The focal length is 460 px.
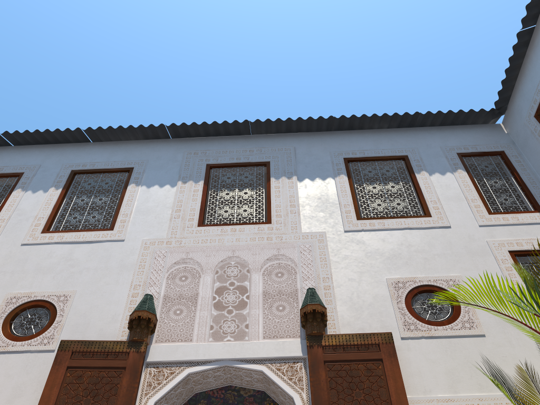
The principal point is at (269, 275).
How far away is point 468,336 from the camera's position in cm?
313

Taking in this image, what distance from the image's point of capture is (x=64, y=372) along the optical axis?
295 cm

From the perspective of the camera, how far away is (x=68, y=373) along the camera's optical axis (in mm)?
2946

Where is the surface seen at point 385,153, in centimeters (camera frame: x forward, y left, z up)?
(468, -117, 124)

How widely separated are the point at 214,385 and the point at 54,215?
2312 millimetres

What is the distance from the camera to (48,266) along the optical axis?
3777 mm

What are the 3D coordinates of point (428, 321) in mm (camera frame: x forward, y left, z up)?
(3229, -1111, -325)

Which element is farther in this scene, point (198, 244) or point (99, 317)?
point (198, 244)

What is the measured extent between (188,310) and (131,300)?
18.2 inches

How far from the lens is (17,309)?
3471mm

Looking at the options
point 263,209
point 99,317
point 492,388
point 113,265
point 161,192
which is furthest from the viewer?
point 263,209

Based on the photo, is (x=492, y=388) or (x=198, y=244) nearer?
(x=492, y=388)

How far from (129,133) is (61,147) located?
2.49 ft

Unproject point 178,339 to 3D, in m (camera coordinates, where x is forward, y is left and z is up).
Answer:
(3.21, 0.64, -0.44)

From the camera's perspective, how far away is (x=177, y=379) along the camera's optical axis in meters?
2.99

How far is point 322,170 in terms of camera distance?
14.9 feet

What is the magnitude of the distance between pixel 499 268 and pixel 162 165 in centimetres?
327

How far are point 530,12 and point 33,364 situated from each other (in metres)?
5.05

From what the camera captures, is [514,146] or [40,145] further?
[40,145]

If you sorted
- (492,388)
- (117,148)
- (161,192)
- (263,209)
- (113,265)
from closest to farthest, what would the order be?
(492,388) < (113,265) < (161,192) < (117,148) < (263,209)

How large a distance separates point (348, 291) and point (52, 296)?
88.7 inches

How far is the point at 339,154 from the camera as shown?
4703mm

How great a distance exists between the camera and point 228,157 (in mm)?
4744
